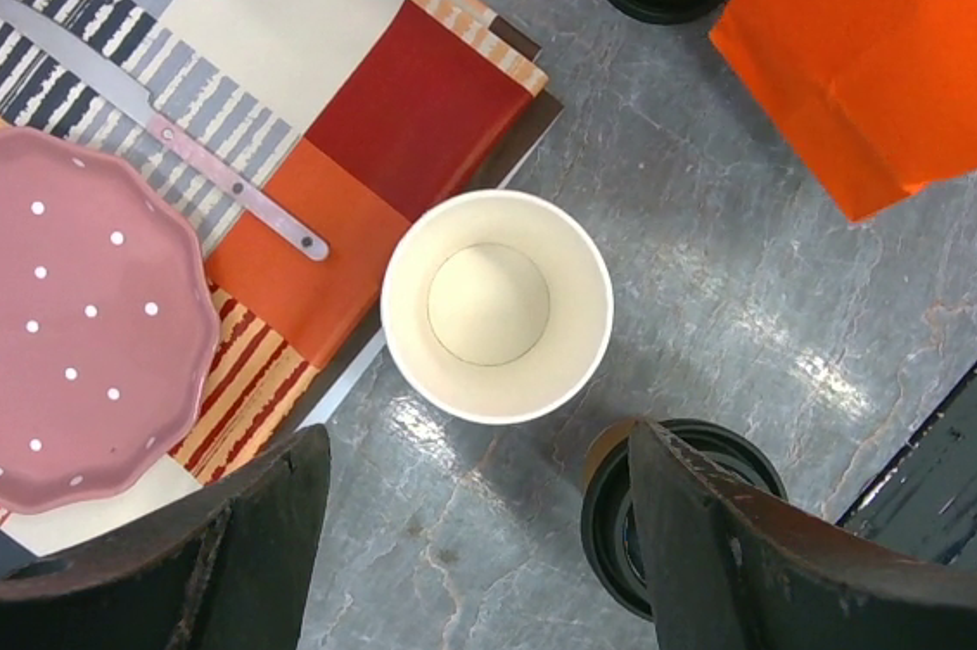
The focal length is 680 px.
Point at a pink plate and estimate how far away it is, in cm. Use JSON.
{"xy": [70, 322], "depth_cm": 35.8}
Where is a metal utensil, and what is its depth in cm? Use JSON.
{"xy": [113, 83], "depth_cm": 35.7}
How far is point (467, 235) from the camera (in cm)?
31.4
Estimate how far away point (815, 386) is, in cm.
38.1
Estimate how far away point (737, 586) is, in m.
0.087
